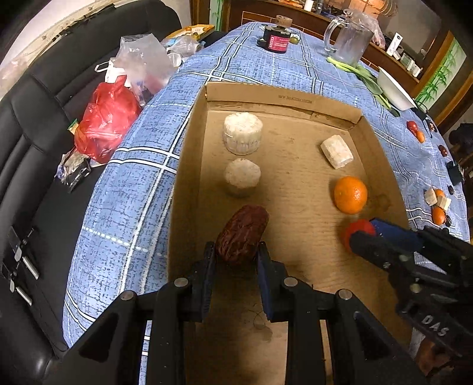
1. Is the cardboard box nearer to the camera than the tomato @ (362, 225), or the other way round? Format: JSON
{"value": "cardboard box"}
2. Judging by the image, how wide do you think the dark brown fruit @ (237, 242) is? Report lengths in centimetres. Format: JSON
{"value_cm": 2.4}
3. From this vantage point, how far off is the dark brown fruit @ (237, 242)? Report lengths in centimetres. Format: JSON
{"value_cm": 10.8}
